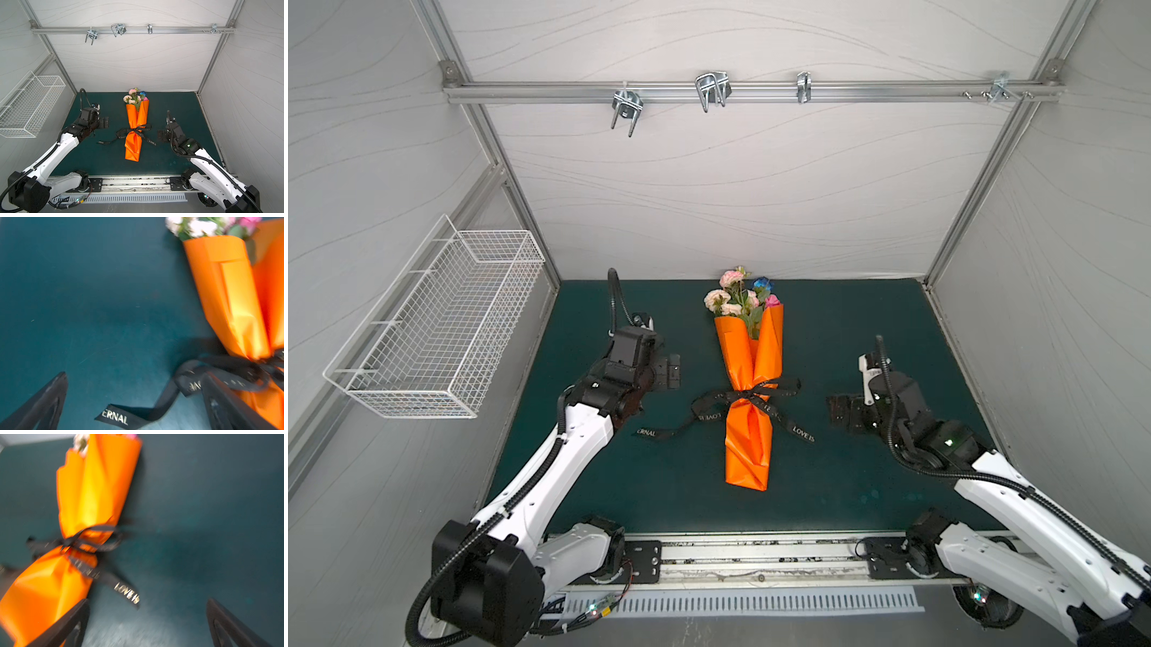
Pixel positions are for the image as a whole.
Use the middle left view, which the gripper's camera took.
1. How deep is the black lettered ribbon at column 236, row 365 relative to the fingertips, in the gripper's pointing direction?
93 mm
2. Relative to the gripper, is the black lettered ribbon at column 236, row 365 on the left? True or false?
False
